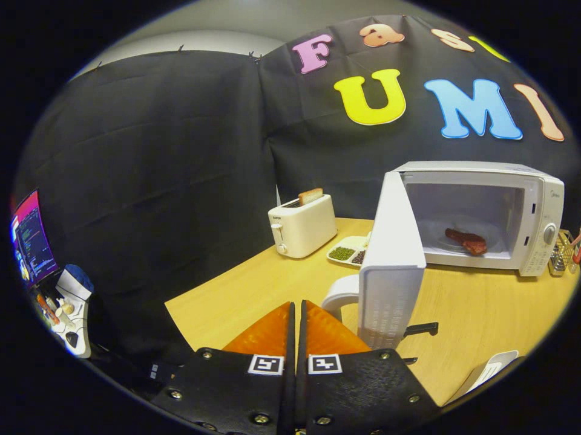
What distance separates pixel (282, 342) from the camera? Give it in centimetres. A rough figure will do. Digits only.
8
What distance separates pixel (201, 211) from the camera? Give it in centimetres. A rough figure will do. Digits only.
77
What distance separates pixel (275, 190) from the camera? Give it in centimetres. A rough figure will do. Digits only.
103
